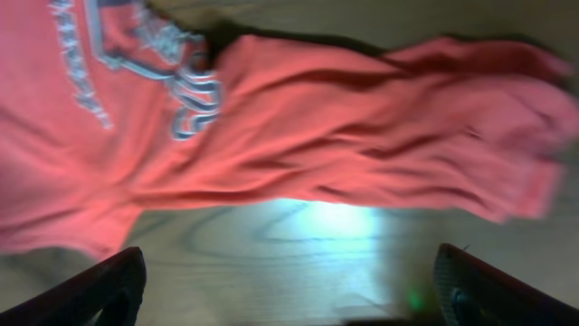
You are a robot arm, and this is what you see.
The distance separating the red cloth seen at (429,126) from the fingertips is 21.3 cm.
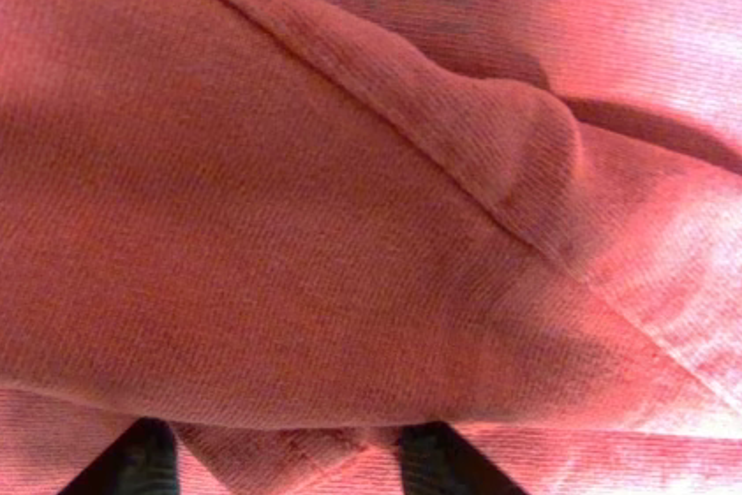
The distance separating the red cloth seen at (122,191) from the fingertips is 4.8 cm.
